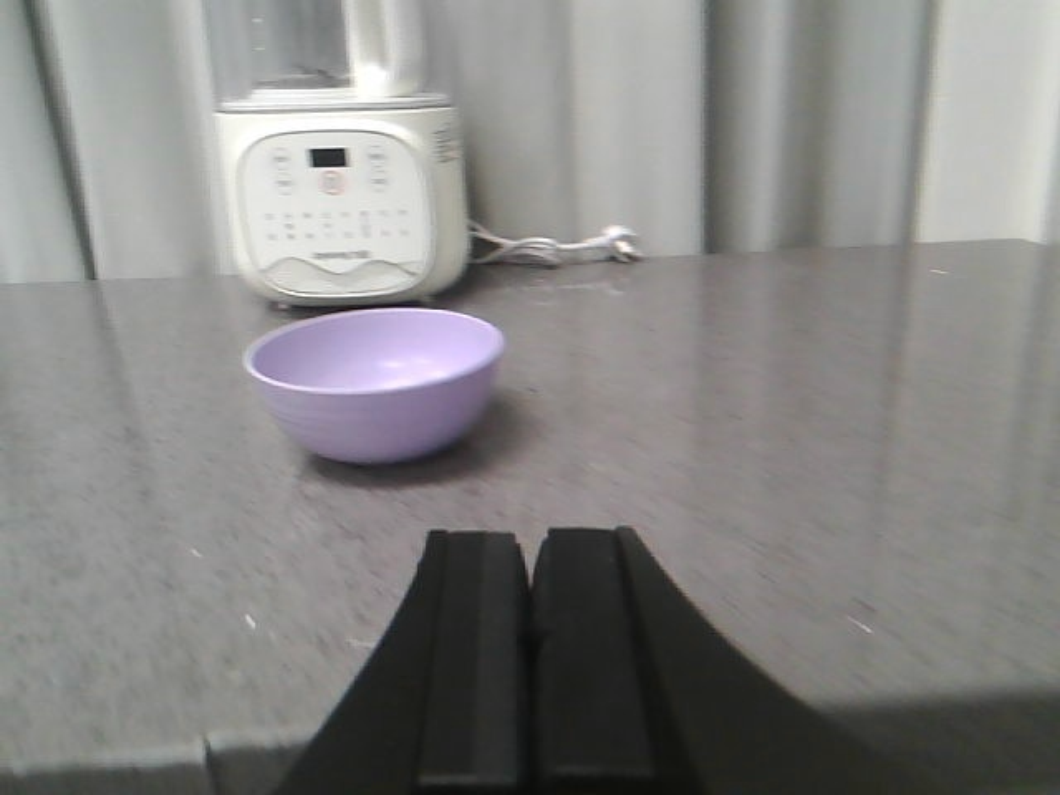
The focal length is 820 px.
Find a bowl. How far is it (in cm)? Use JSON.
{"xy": [409, 356], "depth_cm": 49.1}
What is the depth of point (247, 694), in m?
0.280
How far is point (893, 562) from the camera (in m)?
0.339
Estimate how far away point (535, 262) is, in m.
0.840
